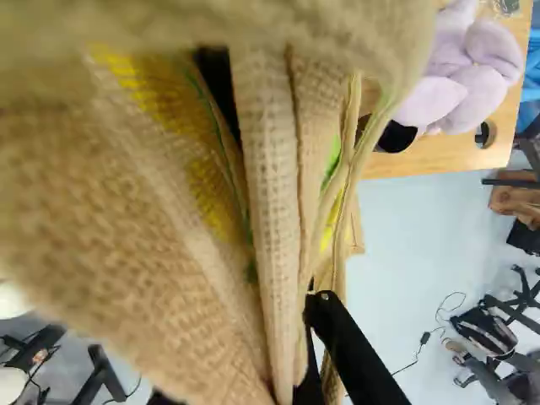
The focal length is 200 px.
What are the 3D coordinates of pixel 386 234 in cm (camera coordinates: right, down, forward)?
(77.8, 17.0, 144.1)

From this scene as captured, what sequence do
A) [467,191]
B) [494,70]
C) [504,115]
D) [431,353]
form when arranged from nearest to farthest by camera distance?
[494,70] → [504,115] → [467,191] → [431,353]

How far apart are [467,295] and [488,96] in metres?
2.10

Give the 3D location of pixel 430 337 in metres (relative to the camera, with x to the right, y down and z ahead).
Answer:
(1.400, 1.159, 1.819)

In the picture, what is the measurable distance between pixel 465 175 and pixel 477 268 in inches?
34.14

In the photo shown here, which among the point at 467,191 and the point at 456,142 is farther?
the point at 467,191

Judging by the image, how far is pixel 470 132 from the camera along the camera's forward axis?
1.871 feet

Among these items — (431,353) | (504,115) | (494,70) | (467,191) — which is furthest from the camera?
(431,353)

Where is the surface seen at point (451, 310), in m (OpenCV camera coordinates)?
(1.542, 0.883, 1.759)

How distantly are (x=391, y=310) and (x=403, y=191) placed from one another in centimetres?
99.8

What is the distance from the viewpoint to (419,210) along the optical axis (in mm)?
1430

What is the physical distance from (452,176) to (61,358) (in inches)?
119.93

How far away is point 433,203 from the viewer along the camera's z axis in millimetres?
1431

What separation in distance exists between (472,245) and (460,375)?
5.307 feet

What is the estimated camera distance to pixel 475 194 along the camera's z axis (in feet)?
4.80

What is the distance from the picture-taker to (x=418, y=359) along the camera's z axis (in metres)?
1.89

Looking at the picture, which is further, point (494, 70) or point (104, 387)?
point (104, 387)

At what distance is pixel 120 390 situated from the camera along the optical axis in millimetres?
1506

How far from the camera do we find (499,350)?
4.887ft

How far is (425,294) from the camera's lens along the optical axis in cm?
166.1

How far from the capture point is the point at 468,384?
204.0 cm

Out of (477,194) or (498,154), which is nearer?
(498,154)

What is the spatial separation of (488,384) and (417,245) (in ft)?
4.51
